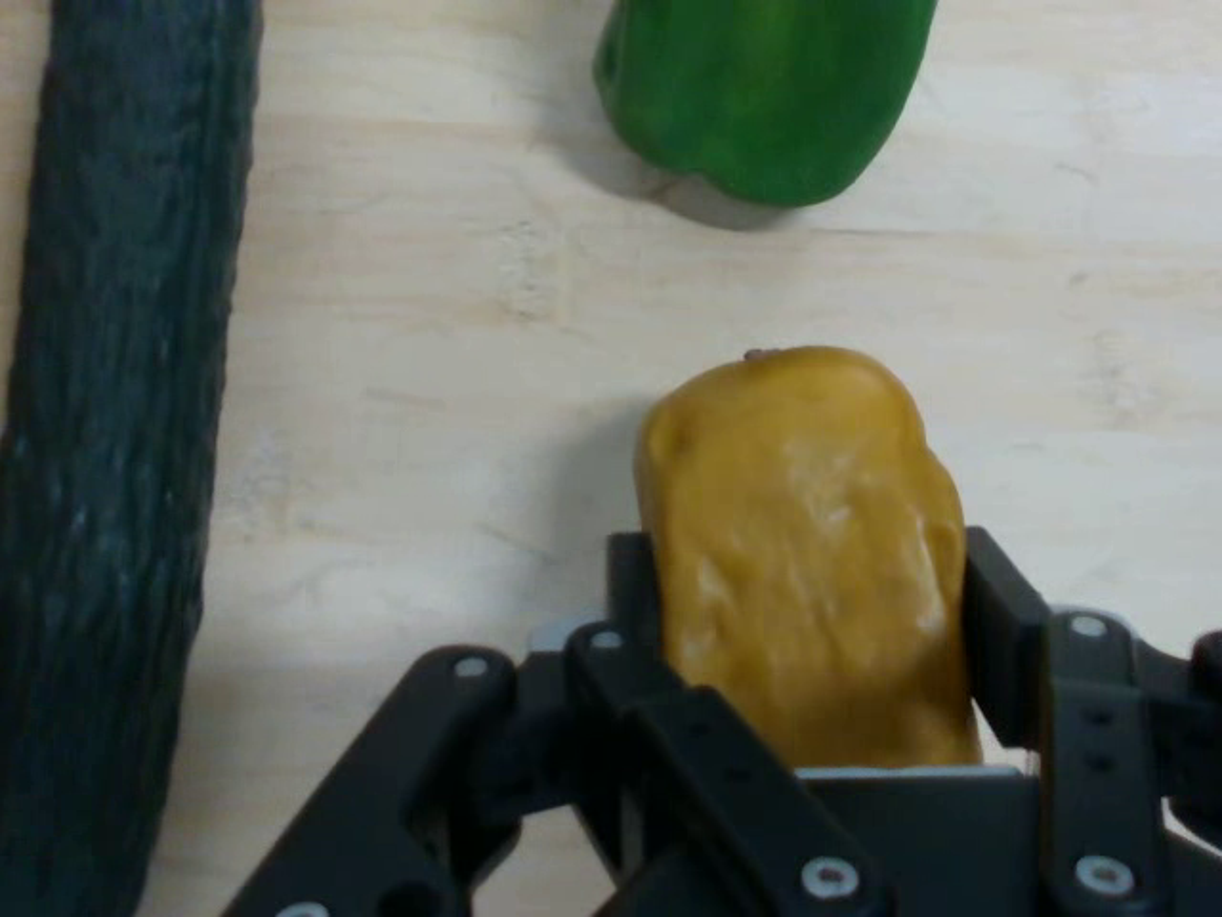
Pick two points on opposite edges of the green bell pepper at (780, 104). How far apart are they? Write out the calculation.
True size ≈ 6.4 cm
Opposite edges: (602, 104), (904, 104)
Apparent size = 904 − 602 = 302 px
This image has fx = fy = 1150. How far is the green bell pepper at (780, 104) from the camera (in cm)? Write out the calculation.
Distance = focal length × true size ÷ apparent size = 1150 × 6.4 ÷ 302 = 24.4 cm
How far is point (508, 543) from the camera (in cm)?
22.9
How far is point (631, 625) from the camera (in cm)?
15.9
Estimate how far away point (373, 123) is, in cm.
25.7
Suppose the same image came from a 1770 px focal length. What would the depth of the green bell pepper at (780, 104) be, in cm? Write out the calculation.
Distance = focal length × true size ÷ apparent size = 1770 × 6.4 ÷ 302 = 37.5 cm
